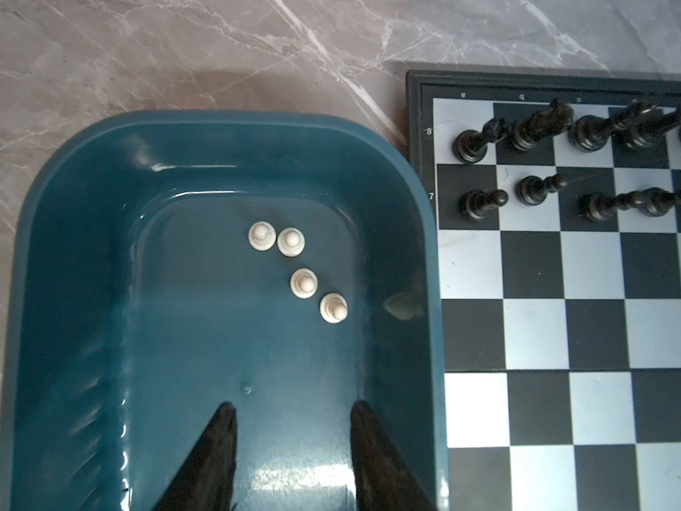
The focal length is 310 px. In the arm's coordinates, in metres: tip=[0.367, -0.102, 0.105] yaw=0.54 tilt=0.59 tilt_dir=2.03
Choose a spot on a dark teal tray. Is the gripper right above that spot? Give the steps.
Dark teal tray: at (75, 266)
Going straight down, the gripper lands at: (281, 354)
Offset right in the image ≈ -0.095 m
Offset up in the image ≈ 0.045 m
Image right, in the arm's axes = (cos(yaw), sin(yaw)) = (cos(0.54), sin(0.54)) = (0.858, 0.514)
Image up, in the arm's axes = (-sin(yaw), cos(yaw)) = (-0.514, 0.858)
Move = offset right × image right + offset up × image up = -0.095 × (0.858, 0.514) + 0.045 × (-0.514, 0.858) = (-0.105, -0.010) m
New position = tip + move = (0.367, -0.102) + (-0.105, -0.010) = (0.262, -0.112) m
Length of the move = √((-0.105)² + (-0.010)²) = 0.105 m
Lined up (within 0.02 m)? 0.105 ≥ 0.02, so no
